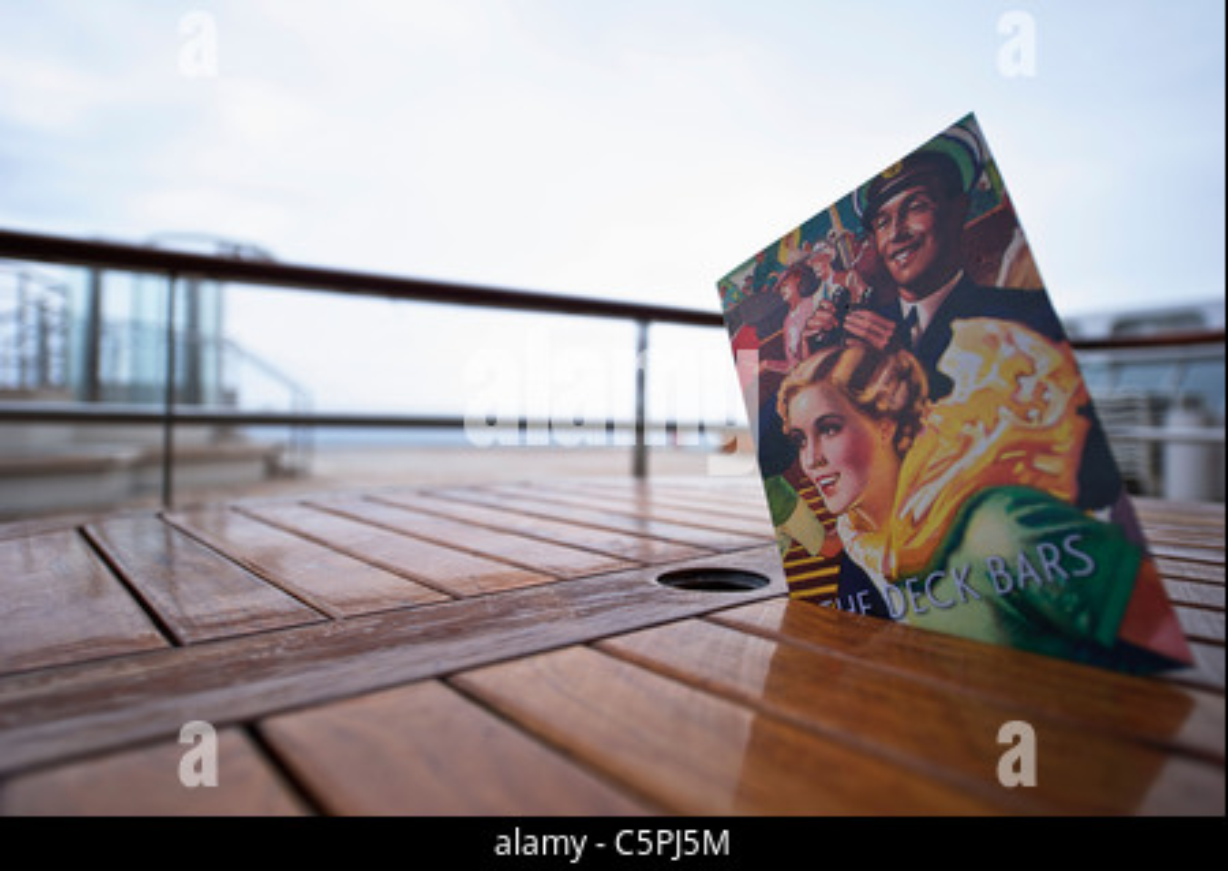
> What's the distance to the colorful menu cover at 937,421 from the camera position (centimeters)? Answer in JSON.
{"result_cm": 32.7}
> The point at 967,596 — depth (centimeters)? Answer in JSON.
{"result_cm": 32.9}
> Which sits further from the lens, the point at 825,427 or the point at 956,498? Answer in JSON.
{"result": "point at 825,427"}
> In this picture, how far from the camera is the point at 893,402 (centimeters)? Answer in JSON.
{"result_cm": 34.3}
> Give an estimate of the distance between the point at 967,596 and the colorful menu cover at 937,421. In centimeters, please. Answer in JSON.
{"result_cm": 7.1}
